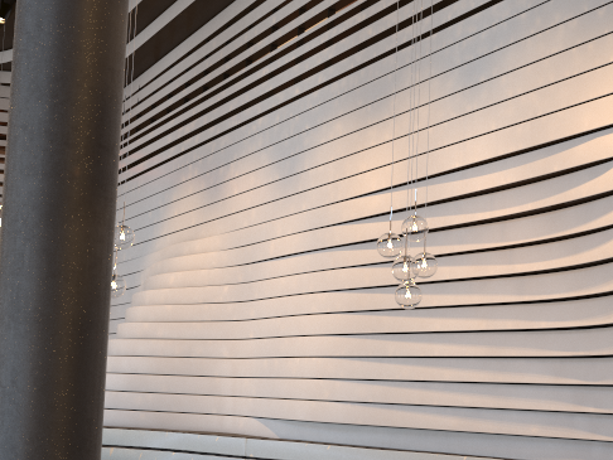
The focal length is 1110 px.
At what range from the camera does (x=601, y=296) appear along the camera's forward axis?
7006 millimetres

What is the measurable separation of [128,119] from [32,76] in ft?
37.5

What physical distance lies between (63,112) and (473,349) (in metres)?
4.94

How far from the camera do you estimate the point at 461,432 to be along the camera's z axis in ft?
27.1

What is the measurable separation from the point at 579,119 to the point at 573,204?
0.59m

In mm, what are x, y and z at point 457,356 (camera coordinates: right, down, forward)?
(1091, 915, 8047)

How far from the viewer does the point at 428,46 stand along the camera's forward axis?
8.13 m

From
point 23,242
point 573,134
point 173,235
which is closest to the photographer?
point 23,242

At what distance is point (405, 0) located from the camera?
860 cm

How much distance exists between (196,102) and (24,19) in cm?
888

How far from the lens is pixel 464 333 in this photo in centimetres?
802

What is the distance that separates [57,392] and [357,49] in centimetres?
624

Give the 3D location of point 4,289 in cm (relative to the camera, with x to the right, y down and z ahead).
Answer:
(-97, 19, 354)

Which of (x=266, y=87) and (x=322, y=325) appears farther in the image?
(x=266, y=87)

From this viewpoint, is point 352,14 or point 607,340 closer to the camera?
point 607,340

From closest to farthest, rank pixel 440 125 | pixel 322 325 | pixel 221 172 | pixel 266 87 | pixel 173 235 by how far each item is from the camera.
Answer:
1. pixel 440 125
2. pixel 322 325
3. pixel 266 87
4. pixel 221 172
5. pixel 173 235

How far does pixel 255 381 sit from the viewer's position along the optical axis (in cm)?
1014

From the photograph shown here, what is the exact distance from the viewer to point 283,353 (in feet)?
31.8

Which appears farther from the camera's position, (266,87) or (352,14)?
(266,87)

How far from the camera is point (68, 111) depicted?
141 inches

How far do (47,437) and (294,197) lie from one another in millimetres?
6522

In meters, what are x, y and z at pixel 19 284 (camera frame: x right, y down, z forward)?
(-0.91, 0.17, 3.50)

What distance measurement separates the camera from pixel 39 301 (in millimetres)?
3481
